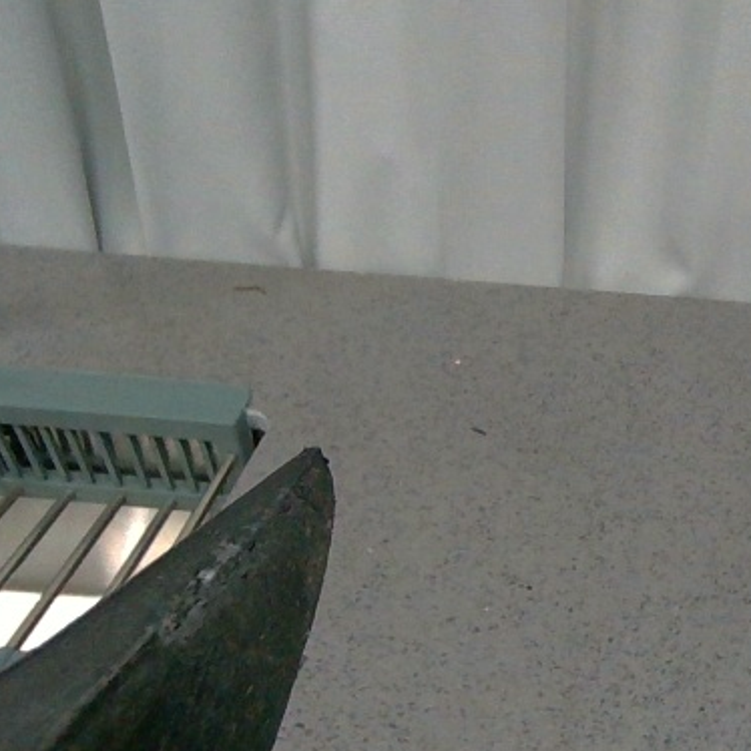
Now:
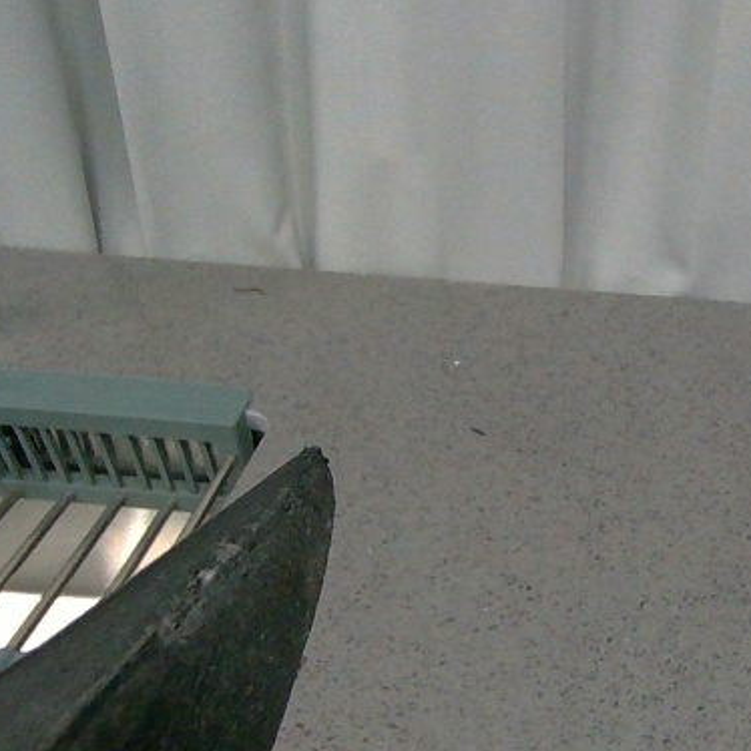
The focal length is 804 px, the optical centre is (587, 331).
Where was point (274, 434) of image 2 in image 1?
[274, 433]
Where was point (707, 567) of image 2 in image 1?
[708, 567]
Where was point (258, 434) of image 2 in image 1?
[258, 433]
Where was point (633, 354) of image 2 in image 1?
[634, 353]
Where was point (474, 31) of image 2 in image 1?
[476, 29]
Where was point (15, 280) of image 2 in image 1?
[14, 278]
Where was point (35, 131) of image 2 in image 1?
[35, 129]
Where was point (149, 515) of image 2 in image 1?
[149, 514]
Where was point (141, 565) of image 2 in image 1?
[141, 564]
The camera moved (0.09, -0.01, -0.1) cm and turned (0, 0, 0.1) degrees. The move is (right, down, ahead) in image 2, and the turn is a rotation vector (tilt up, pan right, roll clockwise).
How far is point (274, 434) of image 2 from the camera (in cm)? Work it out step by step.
In image 1: (274, 433)
Lens distortion: small
Corrected for the turn = (274, 433) rotated by (0, 0, -0.1) degrees = (274, 434)
Disparity in x = 274 - 274 = 0 px, too small to triangulate
Depth by eye: about 51.1 cm
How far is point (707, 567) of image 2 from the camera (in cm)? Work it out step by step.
In image 1: (708, 567)
Lens distortion: small
Corrected for the turn = (708, 567) rotated by (0, 0, -0.1) degrees = (708, 567)
Disparity in x = 708 - 707 = 1 px, too small to triangulate
Depth by eye: about 44.0 cm
